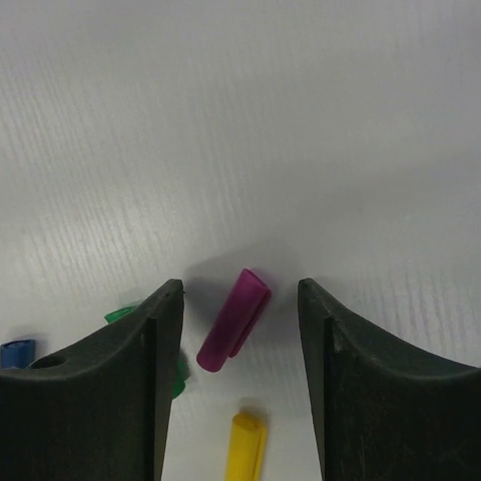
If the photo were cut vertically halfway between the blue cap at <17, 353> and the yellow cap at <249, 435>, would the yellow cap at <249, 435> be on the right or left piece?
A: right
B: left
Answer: A: right
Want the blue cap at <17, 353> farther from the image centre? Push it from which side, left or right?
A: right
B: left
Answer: A: right
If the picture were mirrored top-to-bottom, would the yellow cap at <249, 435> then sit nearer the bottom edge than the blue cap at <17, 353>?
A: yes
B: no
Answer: B: no
